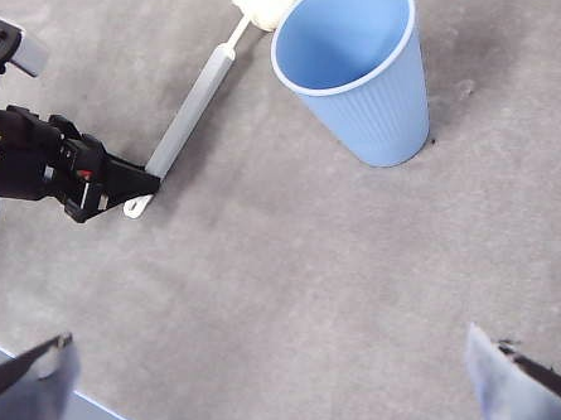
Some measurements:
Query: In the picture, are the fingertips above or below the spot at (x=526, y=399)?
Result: In the picture, the fingertips are above the spot at (x=526, y=399).
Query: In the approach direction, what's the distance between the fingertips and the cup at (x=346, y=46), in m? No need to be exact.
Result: The approach-axis offset between the TCP and the cup at (x=346, y=46) is 0.27m.
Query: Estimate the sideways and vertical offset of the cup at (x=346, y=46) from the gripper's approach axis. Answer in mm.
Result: To line the gripper up with the cup at (x=346, y=46) in its own frame, it should move 45mm to the right and 56mm up.
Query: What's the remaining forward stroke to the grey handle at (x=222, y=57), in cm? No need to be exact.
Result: The forward distance from the fingertips along the tool axis to the grey handle at (x=222, y=57) is 39cm.
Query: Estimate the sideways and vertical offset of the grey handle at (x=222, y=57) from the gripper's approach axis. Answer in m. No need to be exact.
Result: In the gripper's own frame, pointing the fingers straight at the grey handle at (x=222, y=57) calls for a shift of 0.05m to the left and 0.04m up.
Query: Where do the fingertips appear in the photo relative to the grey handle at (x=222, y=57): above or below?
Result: The fingertips appear below the grey handle at (x=222, y=57) in the photo.
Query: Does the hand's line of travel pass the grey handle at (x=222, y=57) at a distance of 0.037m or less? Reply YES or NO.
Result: NO
